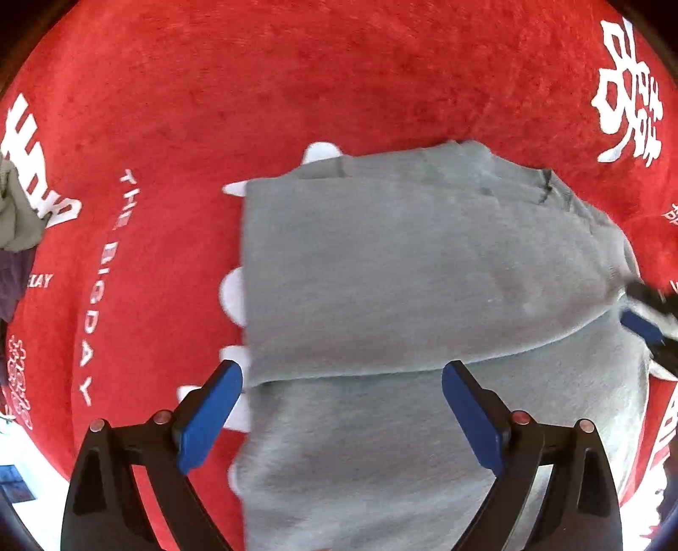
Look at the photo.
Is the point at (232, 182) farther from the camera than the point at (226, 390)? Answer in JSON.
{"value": true}

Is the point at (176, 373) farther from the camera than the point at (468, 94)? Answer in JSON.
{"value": true}

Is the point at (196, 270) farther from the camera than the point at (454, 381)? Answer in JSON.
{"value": true}

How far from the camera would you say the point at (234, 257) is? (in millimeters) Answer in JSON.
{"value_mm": 212}

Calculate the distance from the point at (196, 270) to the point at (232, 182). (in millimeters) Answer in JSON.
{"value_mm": 92}

